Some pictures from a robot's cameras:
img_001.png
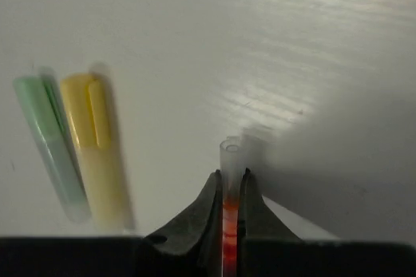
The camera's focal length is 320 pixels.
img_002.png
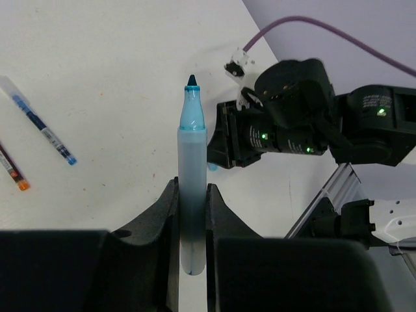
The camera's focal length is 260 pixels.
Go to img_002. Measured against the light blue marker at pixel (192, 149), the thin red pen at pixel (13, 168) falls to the left in the image.
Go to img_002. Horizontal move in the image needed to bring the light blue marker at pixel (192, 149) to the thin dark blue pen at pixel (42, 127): left.
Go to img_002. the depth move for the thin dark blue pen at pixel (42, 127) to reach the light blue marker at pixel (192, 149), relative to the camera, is closer
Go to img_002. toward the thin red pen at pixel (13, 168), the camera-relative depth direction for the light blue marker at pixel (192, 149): farther
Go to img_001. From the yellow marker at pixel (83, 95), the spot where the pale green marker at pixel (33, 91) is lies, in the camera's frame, 51mm left, 8mm up and 34mm forward.
